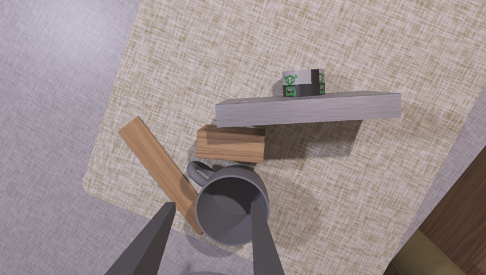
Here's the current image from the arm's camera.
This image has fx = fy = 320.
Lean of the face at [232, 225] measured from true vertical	6 degrees
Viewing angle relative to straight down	10 degrees
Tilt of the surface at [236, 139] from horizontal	0 degrees
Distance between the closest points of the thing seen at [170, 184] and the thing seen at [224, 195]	1.1 centimetres
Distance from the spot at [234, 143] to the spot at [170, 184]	11.7 centimetres
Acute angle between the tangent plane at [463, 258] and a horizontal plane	90 degrees
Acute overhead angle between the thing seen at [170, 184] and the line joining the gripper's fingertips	53 degrees
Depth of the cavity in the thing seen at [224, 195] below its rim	6.4 centimetres
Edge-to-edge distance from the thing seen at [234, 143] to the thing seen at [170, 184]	4.3 centimetres
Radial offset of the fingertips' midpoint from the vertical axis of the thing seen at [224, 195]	6.1 centimetres
